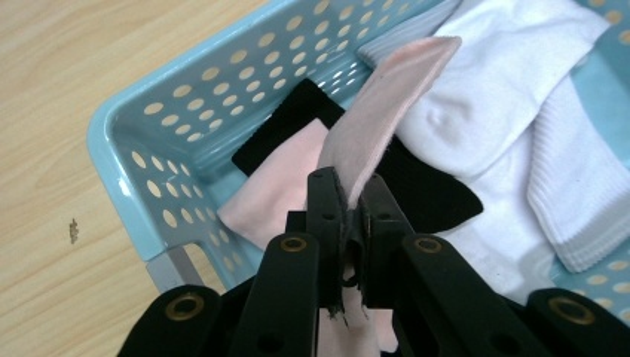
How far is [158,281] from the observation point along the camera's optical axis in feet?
0.408

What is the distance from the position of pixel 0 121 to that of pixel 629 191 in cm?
41.1

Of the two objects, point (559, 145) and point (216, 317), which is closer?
point (216, 317)

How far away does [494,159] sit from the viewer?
0.608ft

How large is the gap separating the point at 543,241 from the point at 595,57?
0.427 ft

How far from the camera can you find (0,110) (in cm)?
21.8

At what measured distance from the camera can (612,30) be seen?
0.660ft

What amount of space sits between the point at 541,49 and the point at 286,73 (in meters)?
0.150

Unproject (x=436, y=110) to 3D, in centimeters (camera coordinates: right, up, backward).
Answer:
(7.0, 3.9, -18.5)

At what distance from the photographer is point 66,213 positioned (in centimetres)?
21.0

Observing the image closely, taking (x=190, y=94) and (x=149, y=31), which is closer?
(x=190, y=94)

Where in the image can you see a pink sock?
(387, 104)

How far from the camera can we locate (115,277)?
0.206 m

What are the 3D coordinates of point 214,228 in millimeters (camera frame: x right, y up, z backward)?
(-56, -28, -180)

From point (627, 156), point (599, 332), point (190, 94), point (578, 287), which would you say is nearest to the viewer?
point (599, 332)

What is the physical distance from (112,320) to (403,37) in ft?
0.851

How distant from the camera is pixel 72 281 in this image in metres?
0.206

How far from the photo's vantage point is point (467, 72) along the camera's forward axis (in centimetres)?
18.3
